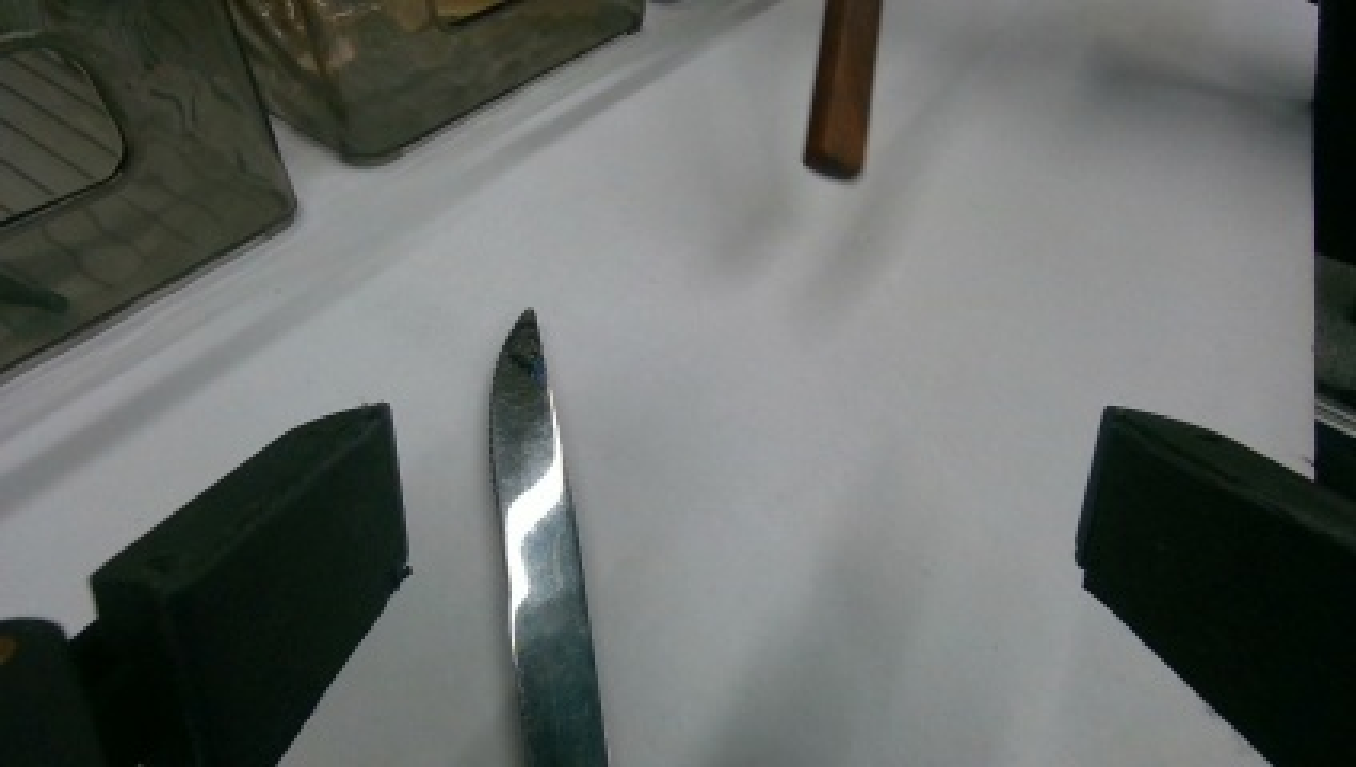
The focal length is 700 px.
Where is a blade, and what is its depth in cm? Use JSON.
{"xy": [548, 605], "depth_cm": 12.9}
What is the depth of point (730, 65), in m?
0.282
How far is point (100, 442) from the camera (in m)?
0.144
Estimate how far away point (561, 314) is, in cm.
18.3
